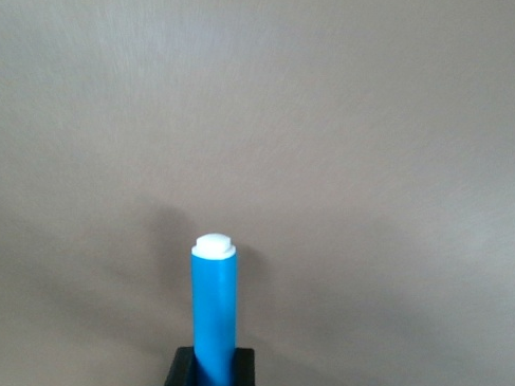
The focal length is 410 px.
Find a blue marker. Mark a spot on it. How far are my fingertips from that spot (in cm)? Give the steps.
Where the fingertips would meet: pixel (217, 374), depth ≈ 16.4 cm
Blue marker: pixel (213, 256), depth ≈ 12.8 cm
Ahead = object depth - fingertip depth = 12.8 - 16.4 = -3.6 cm
Right of the fingertips ≈ 0.1 cm
Down from the fingertips ≈ -5.0 cm
Distance = √(ahead² + right² + down²) = √((-3.6)² + 0.1² + (-5.0)²) = 6.2 cm
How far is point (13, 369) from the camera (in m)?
0.185
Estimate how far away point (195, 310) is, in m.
0.139
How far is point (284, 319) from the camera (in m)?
0.179
